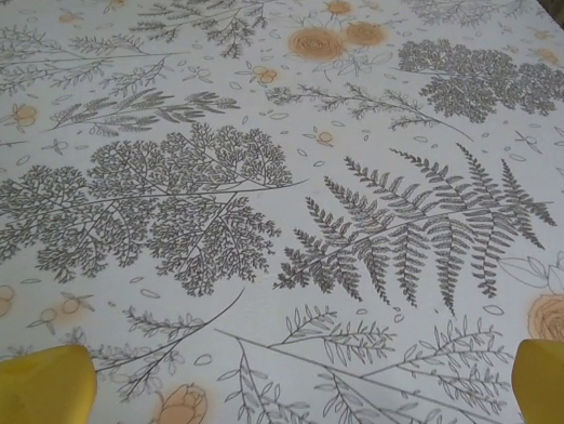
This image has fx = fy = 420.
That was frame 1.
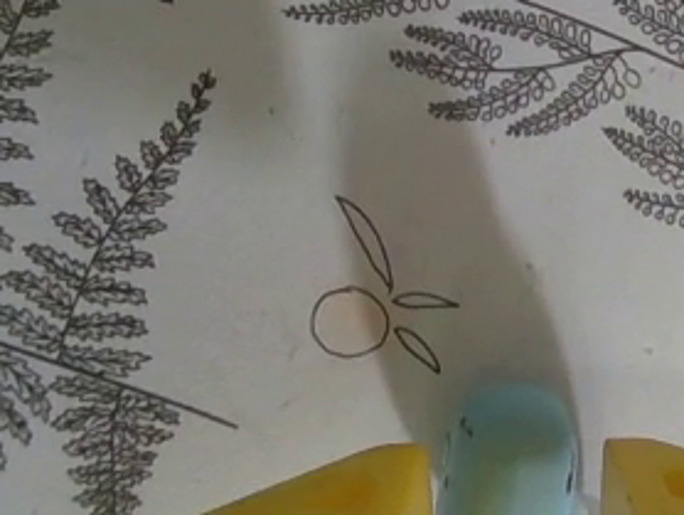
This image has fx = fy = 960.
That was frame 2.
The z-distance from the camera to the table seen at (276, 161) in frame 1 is 0.238 meters.
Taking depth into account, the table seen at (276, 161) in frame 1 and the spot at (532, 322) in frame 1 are 0.151 meters apart.
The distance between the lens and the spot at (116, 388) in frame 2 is 0.108 meters.
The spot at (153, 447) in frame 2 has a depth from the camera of 0.109 meters.
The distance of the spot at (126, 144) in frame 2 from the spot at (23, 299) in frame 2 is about 0.019 meters.
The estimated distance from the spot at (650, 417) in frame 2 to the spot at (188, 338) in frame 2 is 0.055 meters.
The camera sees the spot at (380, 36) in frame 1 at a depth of 0.314 meters.
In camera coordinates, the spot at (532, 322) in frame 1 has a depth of 0.190 meters.
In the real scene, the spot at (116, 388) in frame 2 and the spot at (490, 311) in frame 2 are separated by 0.041 meters, point to point.
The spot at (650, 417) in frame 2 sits 0.115 meters from the camera.
